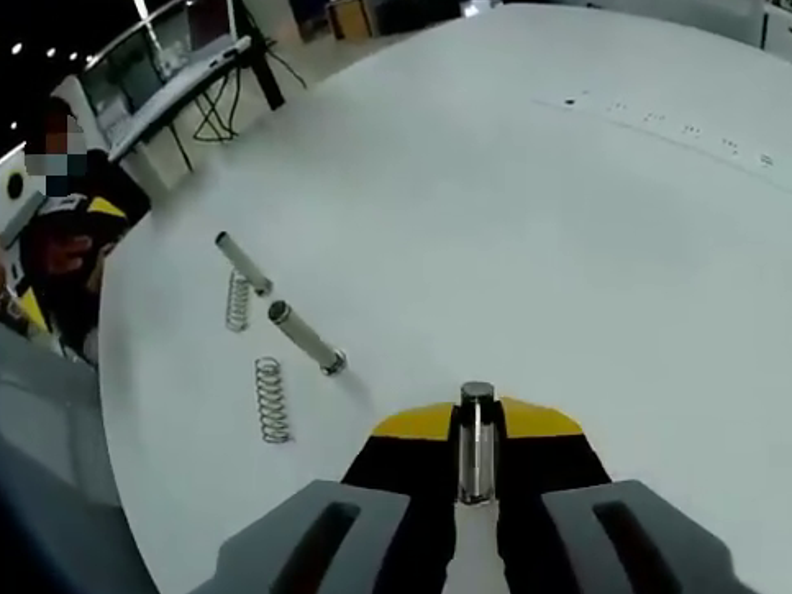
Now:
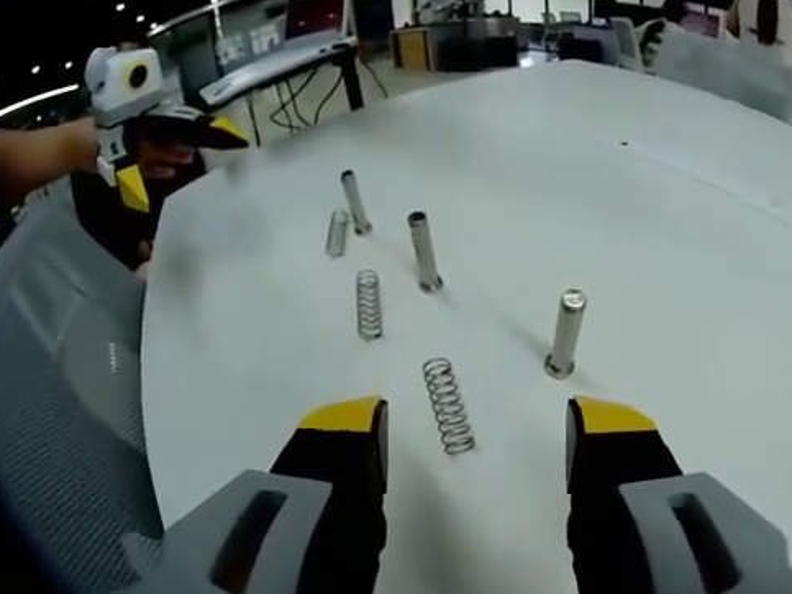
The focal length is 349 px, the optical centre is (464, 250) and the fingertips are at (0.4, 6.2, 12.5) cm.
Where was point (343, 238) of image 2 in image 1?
[245, 303]
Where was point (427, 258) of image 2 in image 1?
[312, 345]
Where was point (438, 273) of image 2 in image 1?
[336, 352]
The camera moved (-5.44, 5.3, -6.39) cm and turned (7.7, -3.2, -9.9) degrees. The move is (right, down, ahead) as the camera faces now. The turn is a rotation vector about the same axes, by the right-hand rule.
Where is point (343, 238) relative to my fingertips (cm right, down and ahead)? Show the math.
Match in image 1: (245, 303)
Lens distortion: too large to triangulate
Depth ~ 29.2 cm
Right of the camera ~ -10.6 cm
Down from the camera ~ -1.1 cm
Offset = (right, down, depth) - fingertips = (-10.6, -1.1, 29.2) - (0.4, 6.2, 12.5) = (-11.0, -7.3, 16.7) cm
Is that point where the fingertips would close? no
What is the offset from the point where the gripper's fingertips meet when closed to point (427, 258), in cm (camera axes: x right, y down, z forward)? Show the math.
Match in image 1: (312, 345)
Lens distortion: too large to triangulate
Depth ~ 22.3 cm
Right of the camera = (x - centre x) * depth / focal length = (427 - 464) * 22.3 / 349 = -2.4 cm
Down from the camera = (y - centre y) * depth / focal length = (258 - 250) * 22.3 / 349 = 0.5 cm
Offset = (right, down, depth) - fingertips = (-2.4, 0.5, 22.3) - (0.4, 6.2, 12.5) = (-2.8, -5.7, 9.8) cm
Is that point where the fingertips would close? no
